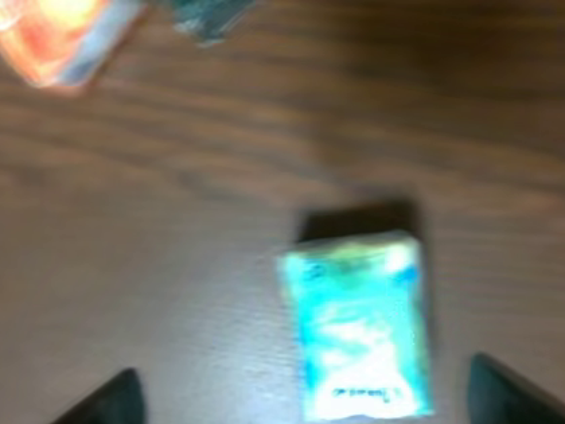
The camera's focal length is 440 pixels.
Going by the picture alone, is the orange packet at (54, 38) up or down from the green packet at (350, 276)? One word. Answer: up
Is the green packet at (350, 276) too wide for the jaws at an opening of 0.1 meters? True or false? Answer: False
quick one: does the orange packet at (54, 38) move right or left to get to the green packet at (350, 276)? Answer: right
